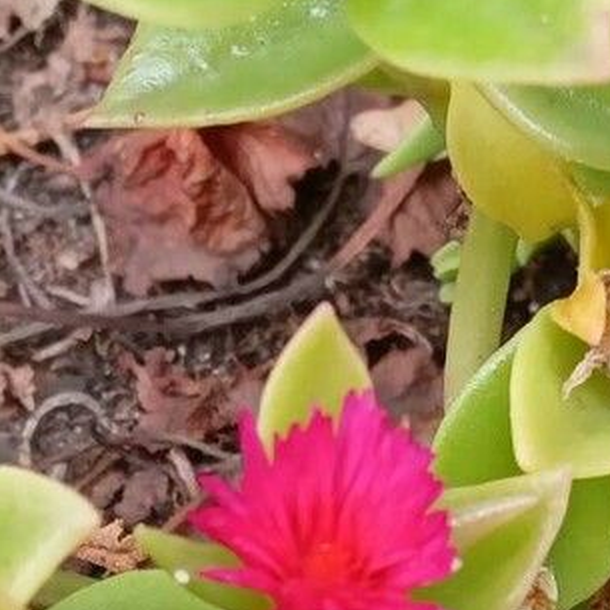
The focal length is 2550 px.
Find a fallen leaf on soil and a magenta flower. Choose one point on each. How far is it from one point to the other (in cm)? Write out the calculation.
Fallen leaf on soil: pixel (191, 203), depth ≈ 20.6 cm
Magenta flower: pixel (337, 527), depth ≈ 13.1 cm
Gap across the image ≈ 2.6 cm
Depth gap = 20.6 - 13.1 = 7.5 cm
Straight-line distance = sqrt(gap across the image^2 + depth gap^2) = sqrt(2.6^2 + 7.5^2) = 7.9 cm
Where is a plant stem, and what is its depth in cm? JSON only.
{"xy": [479, 299], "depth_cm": 17.2}
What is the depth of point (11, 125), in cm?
21.5
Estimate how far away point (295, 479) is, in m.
0.130
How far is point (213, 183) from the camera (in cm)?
20.7
